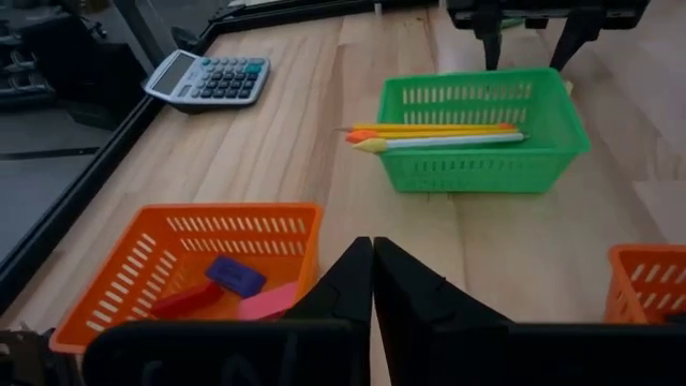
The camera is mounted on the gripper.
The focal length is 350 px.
The surface at (616, 119) is at a depth of 0.33 m.
The surface at (664, 316) has a depth from the camera of 0.20 m.
Relative to the camera, the surface at (326, 26) sits at a depth of 0.60 m.
As for the surface at (291, 132) and the surface at (271, 62), the farther away is the surface at (271, 62).
From the camera, the surface at (517, 24) is more distant than the surface at (570, 257) by 0.24 m.
Straight-line distance, the surface at (291, 132) to the surface at (517, 24): 0.36 m.
